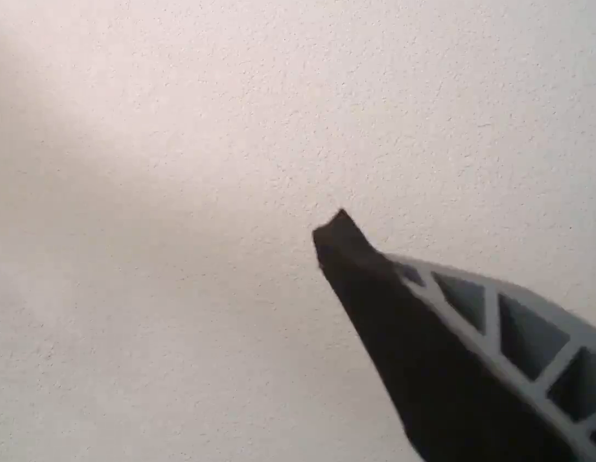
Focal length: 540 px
the spot at pixel [39, 171] camera depth (m) = 0.449
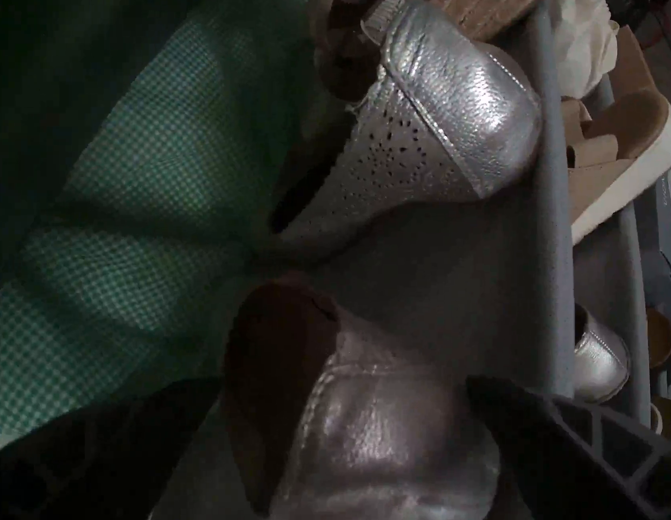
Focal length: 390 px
the spot at pixel [325, 222] camera depth (m) = 0.217
